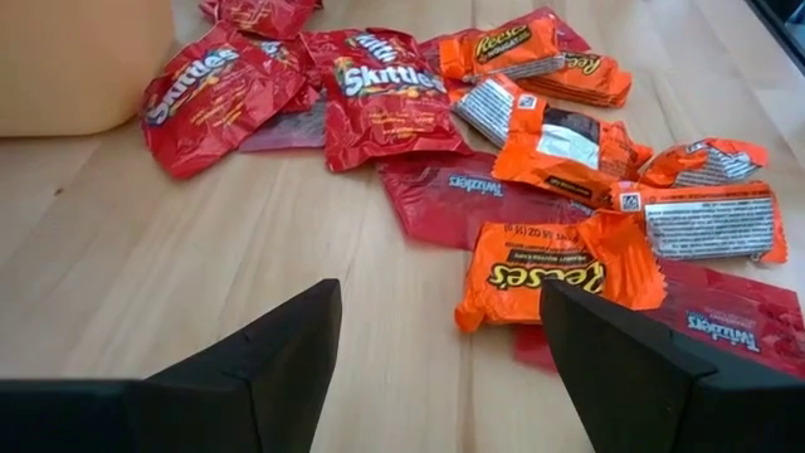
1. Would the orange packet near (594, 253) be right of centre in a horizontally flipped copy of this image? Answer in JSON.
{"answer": "no"}
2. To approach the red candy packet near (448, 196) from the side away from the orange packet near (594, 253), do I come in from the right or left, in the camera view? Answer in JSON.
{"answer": "left"}
